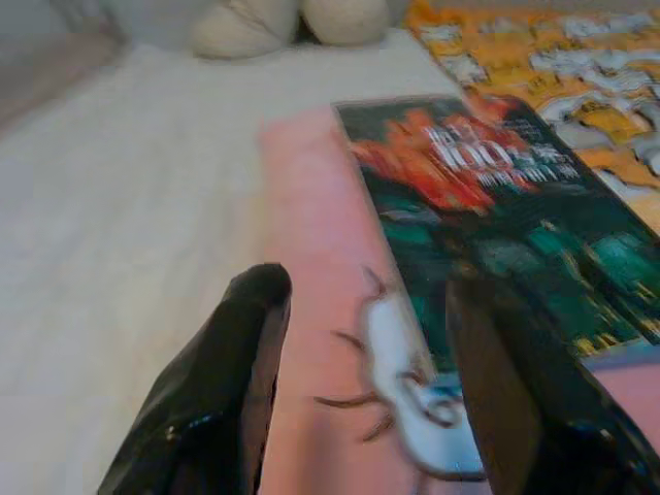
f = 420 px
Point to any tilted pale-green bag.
No tilted pale-green bag in this image
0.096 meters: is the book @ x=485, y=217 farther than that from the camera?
Yes
